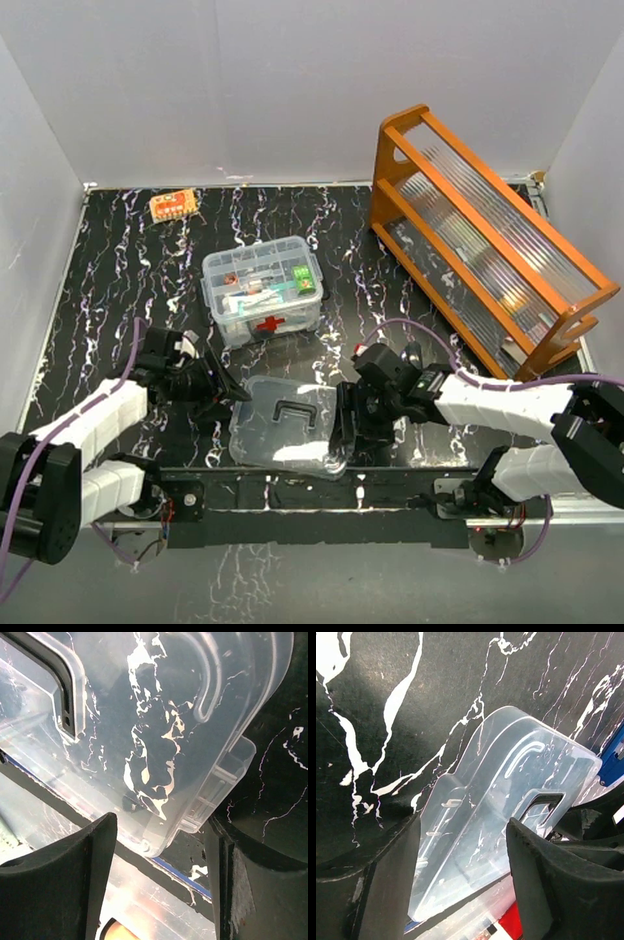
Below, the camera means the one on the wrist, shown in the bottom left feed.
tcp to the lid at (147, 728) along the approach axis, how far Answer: ~3 centimeters
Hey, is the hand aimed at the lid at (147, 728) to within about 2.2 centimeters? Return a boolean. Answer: false
